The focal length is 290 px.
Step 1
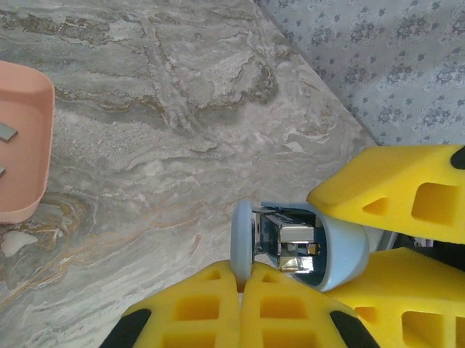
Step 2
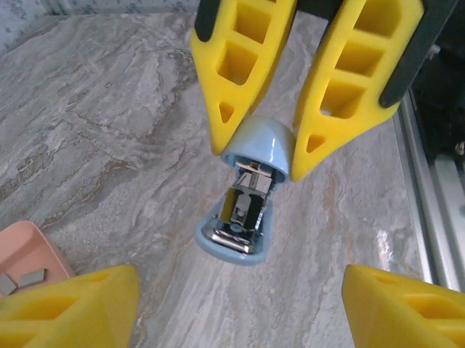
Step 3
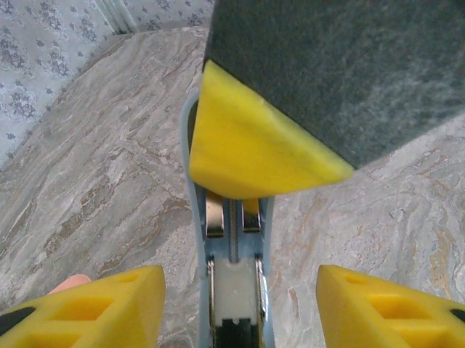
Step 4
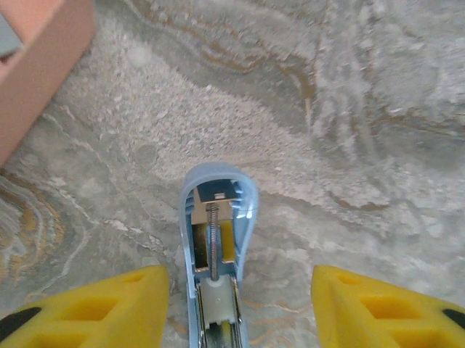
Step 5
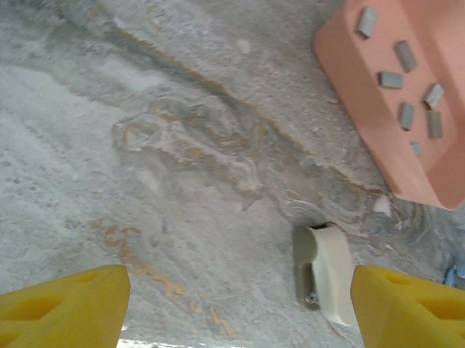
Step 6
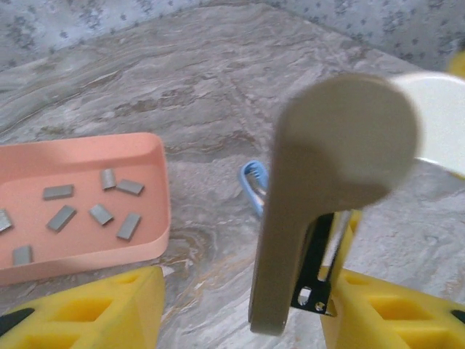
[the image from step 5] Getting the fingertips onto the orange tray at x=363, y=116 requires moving 3.8 inches right, 0.6 inches up and 6.0 inches forward.
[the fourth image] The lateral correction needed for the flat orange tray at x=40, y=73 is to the left.
